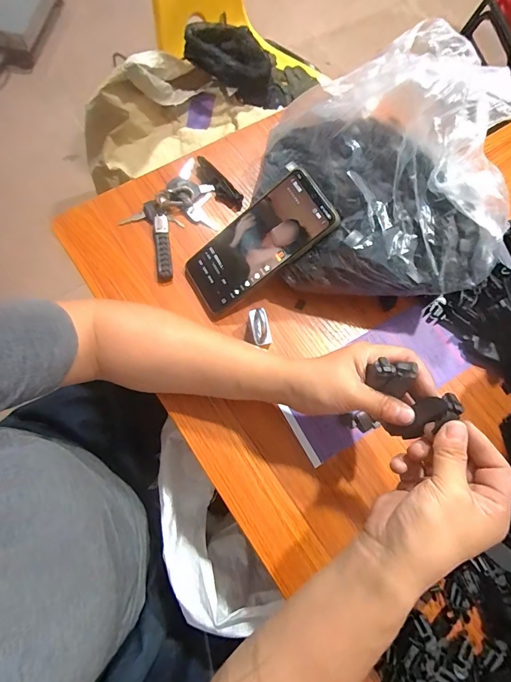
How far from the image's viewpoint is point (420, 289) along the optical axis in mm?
372

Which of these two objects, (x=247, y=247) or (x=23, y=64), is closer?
(x=247, y=247)

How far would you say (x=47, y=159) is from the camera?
123.7 centimetres

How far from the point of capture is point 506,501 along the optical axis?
0.237 meters

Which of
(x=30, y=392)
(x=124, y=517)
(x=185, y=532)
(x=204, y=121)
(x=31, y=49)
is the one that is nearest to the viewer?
(x=30, y=392)

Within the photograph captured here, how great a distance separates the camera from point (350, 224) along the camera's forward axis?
361mm

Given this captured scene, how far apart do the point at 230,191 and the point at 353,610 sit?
0.432 meters

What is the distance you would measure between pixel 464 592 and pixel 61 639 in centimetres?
33.5

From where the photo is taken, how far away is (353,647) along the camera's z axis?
22.8cm

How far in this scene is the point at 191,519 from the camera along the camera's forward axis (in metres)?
0.461

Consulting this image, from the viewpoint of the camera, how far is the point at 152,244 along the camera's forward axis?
1.430 ft

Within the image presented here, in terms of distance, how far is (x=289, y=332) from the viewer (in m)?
0.417

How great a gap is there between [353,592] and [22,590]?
212mm

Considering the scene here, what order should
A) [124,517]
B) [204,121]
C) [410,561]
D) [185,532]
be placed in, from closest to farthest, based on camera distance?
[410,561], [124,517], [185,532], [204,121]

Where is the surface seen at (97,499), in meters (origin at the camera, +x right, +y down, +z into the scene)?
(-0.137, 0.138, 0.314)

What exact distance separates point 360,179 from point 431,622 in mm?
418

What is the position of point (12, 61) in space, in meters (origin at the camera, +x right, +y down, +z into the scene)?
(-0.816, -0.937, 1.217)

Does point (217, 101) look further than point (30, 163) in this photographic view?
No

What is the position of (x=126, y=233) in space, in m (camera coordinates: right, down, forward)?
(-0.158, -0.131, 0.443)

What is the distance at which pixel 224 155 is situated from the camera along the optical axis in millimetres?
483

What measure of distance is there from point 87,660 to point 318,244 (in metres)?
0.384

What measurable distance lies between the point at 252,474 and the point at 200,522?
6.00 inches

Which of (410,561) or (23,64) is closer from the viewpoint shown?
(410,561)
